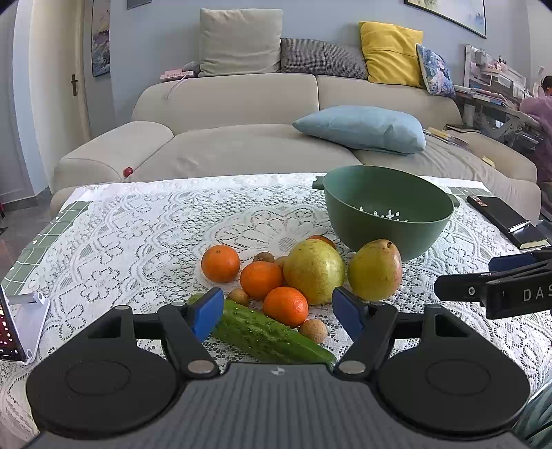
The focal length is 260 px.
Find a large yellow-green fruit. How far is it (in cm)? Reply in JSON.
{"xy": [313, 267], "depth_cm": 24.4}
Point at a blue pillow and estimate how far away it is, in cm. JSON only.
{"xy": [353, 126], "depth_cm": 75.9}
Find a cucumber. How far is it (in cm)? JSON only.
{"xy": [259, 335], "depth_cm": 20.1}
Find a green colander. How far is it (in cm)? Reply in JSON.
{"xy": [355, 187], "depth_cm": 42.3}
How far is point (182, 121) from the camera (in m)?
1.153
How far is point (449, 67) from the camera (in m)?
1.223
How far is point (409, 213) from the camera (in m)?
0.405
